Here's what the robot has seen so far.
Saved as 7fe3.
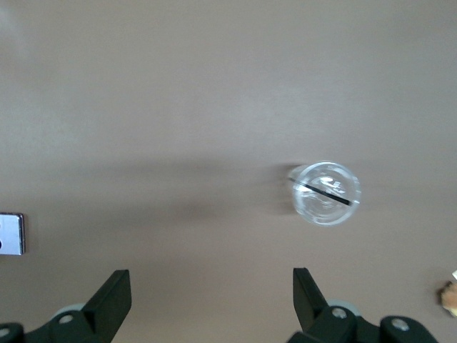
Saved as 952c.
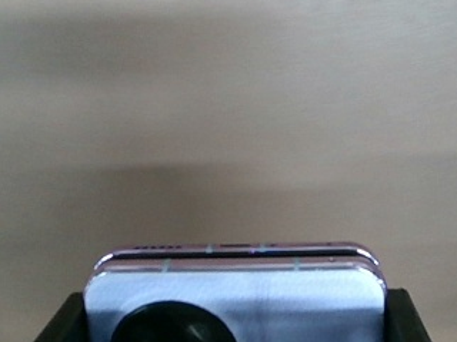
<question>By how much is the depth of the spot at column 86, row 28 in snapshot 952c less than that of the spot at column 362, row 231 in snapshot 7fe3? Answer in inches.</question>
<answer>12.2 inches</answer>
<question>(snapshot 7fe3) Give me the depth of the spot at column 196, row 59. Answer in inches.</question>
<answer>20.6 inches</answer>
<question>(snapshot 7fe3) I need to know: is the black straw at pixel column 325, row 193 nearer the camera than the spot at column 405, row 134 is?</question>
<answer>yes</answer>
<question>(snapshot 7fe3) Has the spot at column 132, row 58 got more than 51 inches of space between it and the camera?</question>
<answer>no</answer>
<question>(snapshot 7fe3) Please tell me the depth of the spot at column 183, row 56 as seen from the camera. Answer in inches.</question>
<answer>20.6 inches</answer>
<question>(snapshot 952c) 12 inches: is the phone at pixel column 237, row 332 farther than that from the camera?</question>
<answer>no</answer>
